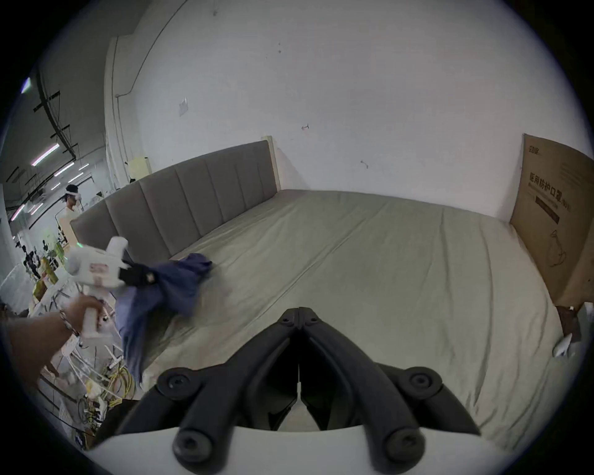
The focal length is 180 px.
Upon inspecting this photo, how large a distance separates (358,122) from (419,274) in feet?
2.516

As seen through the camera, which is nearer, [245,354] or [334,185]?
[245,354]

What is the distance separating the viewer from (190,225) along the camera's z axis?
2.279 ft

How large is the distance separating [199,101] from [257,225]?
1.491 meters

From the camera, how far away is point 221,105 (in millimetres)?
1071

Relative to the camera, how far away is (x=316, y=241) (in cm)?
57.7

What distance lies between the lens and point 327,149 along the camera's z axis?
903 millimetres

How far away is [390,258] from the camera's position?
44.8 cm

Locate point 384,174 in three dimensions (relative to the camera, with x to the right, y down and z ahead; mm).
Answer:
(457, -332, 808)

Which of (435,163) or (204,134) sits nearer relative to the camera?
(435,163)

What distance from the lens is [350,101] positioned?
68.8 cm

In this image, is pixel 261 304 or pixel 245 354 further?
pixel 261 304

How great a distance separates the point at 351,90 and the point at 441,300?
951mm

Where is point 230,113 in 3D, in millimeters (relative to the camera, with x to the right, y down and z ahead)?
(-520, -970, 1077)

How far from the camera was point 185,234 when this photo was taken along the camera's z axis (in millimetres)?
682

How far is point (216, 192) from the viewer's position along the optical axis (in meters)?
0.780

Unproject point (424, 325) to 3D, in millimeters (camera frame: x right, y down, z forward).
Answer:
(259, 177, 265)

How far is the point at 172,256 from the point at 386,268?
80.7 cm

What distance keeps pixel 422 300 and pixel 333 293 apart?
0.699ft

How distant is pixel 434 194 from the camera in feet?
2.296

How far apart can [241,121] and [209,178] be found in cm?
67.4

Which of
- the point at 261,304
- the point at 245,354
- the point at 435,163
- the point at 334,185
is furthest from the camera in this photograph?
the point at 334,185

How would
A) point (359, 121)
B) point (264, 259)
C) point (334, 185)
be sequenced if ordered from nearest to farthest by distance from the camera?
point (264, 259) → point (359, 121) → point (334, 185)
